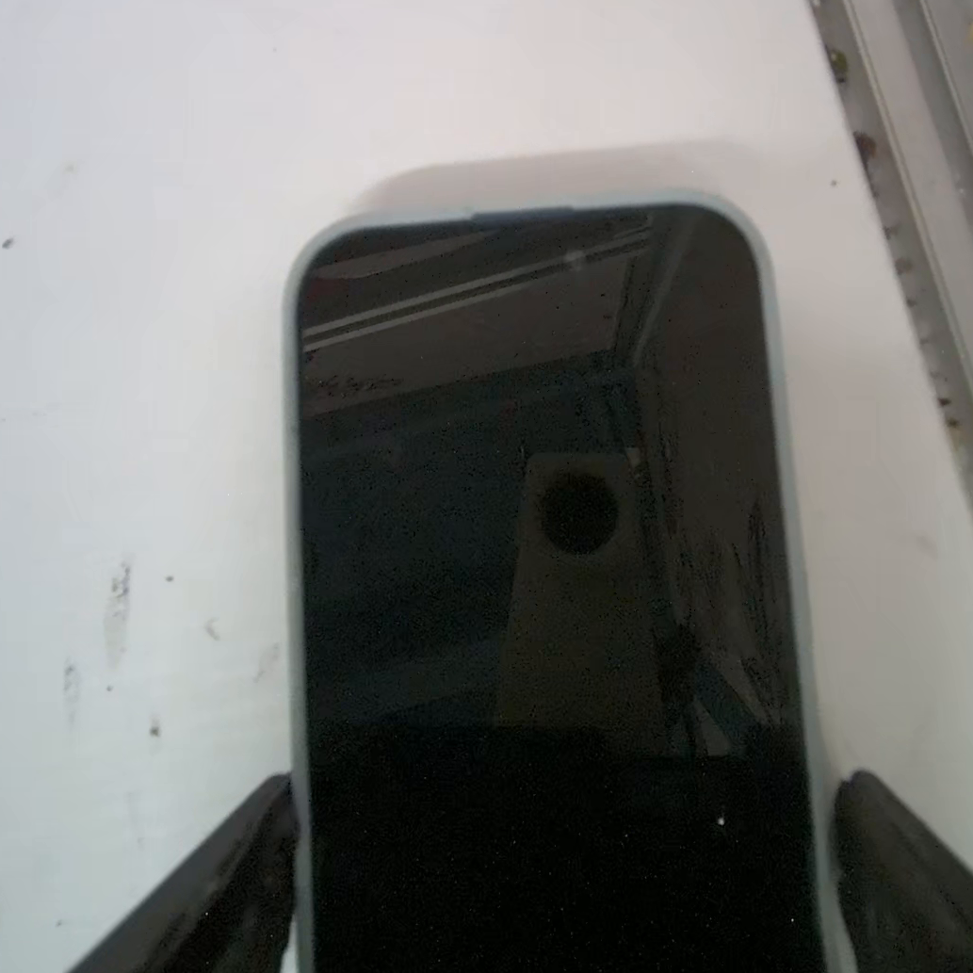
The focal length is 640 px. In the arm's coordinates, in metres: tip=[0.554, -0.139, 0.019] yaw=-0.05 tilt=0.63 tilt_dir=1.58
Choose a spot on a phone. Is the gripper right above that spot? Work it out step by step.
Phone: at (559, 788)
Spot straight below the gripper: (564, 806)
Offset right in the image ≈ -0.001 m
Offset up in the image ≈ 0.005 m
Image right, in the arm's axes = (cos(yaw), sin(yaw)) = (cos(-0.05), sin(-0.05)) = (0.999, -0.050)
Image up, in the arm's axes = (-sin(yaw), cos(yaw)) = (0.050, 0.999)
Move = offset right * image right + offset up * image up = -0.001 * (0.999, -0.050) + 0.005 * (0.050, 0.999) = (-0.001, 0.005) m
Target = tip + move = (0.554, -0.139) + (-0.001, 0.005) = (0.553, -0.134) m
Distance to move = sqrt((-0.001)^2 + 0.005^2) = 0.005 m
Lined up (within 0.02 m)? 0.005 < 0.02, so yes
